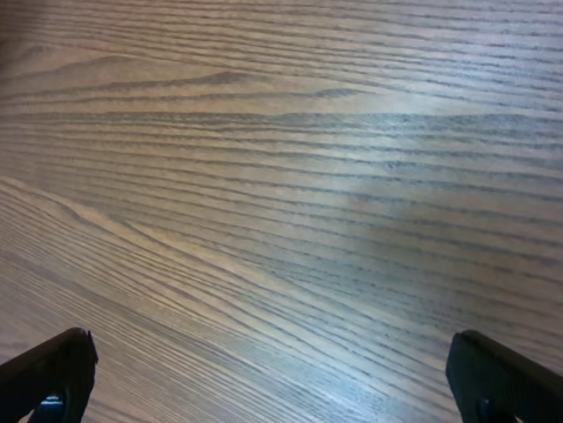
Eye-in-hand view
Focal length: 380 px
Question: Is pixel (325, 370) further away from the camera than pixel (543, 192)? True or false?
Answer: True

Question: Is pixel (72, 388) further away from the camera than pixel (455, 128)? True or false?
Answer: False

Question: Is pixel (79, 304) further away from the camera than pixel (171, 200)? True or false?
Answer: True

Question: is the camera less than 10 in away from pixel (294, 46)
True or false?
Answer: True

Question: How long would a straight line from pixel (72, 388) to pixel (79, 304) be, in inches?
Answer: 11.2 in

